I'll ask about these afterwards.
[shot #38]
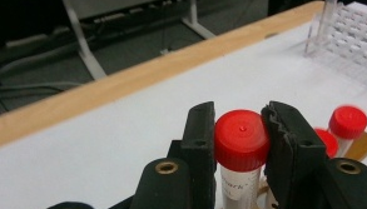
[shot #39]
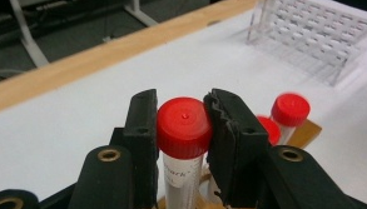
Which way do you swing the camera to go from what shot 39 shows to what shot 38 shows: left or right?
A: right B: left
B
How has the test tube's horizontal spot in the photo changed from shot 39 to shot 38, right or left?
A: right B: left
A
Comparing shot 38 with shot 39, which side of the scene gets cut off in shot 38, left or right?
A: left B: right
B
